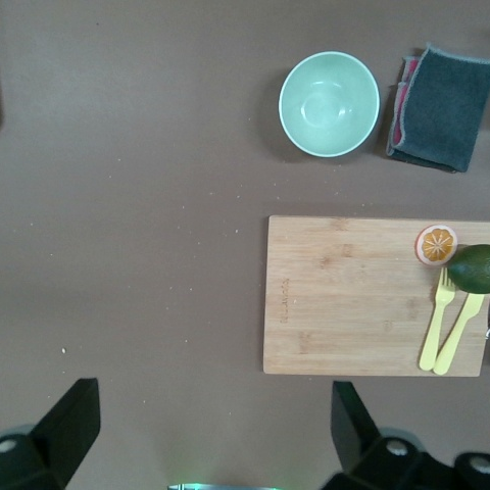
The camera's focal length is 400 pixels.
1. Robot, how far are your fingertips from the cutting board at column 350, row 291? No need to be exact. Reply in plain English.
Right now, the cutting board at column 350, row 291 is 17 inches from the gripper tips.
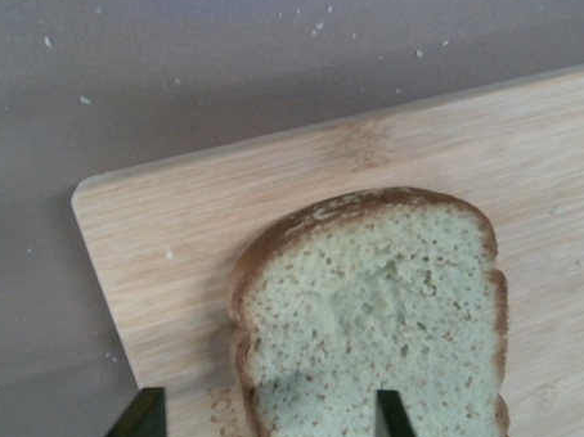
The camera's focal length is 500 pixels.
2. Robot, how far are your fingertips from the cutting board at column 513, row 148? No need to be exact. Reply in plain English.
Right now, the cutting board at column 513, row 148 is 5 inches from the gripper tips.
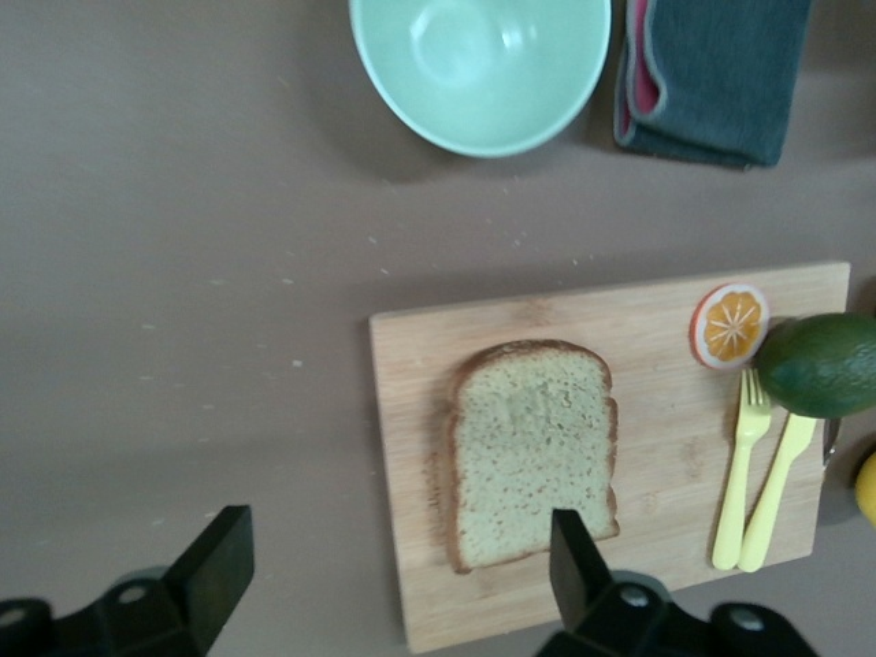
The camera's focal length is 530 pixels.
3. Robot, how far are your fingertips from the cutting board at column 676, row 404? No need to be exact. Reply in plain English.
Right now, the cutting board at column 676, row 404 is 10 inches from the gripper tips.
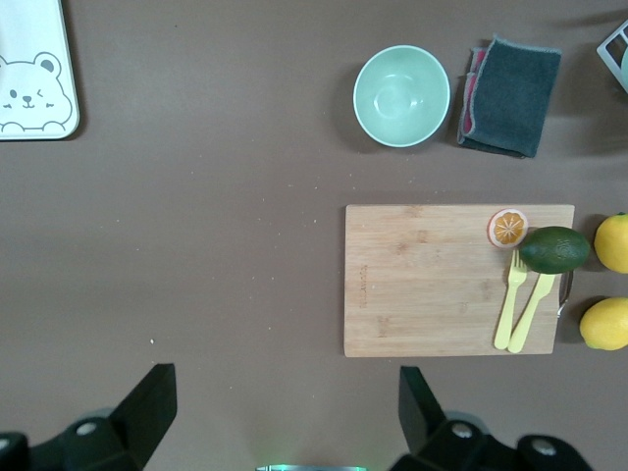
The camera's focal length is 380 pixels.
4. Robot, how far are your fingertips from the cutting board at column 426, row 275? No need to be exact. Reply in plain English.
Right now, the cutting board at column 426, row 275 is 17 inches from the gripper tips.
